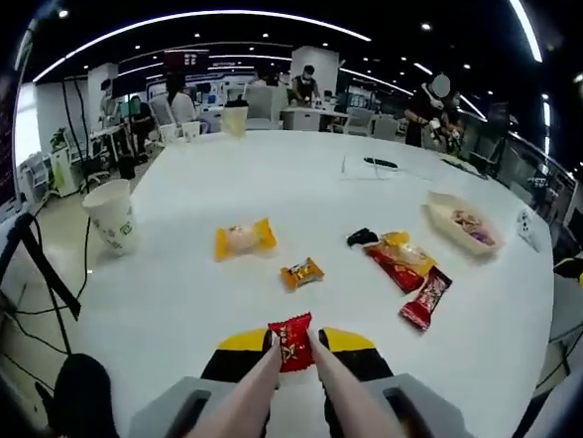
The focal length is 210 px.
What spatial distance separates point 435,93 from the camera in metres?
1.179

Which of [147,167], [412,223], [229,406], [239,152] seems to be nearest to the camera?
[229,406]

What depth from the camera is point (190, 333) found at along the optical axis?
0.484 ft

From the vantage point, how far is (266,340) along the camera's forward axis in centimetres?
9.0

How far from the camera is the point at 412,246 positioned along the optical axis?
0.254 metres

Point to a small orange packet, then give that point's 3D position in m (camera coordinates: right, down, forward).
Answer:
(302, 272), at (0.012, 0.055, 0.212)

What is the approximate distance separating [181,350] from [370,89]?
5.964 metres

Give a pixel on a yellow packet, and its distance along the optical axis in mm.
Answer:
(244, 238), 237 mm

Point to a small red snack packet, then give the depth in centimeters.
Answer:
(291,345), 10.5 centimeters

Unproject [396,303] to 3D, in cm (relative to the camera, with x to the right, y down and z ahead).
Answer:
(11.3, 8.9, 19.2)

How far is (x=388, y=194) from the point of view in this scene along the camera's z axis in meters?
0.431

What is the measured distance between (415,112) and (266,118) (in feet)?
4.166

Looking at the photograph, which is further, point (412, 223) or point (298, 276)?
point (412, 223)

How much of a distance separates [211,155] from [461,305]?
64.8cm

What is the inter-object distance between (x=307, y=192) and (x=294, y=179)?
6.2 centimetres

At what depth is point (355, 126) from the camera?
9.270 feet

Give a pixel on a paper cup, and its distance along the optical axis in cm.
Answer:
(113, 218), 17.9 cm

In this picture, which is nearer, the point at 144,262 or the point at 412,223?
the point at 144,262

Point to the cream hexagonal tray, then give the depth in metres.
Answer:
(445, 209), 0.405 metres

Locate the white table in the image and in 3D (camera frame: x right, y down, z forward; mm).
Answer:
(187, 305), at (-99, 81, 171)

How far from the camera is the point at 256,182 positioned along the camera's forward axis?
0.410 m

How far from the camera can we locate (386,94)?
4.440 metres

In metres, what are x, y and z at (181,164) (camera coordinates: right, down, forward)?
(-0.290, -0.148, 0.491)
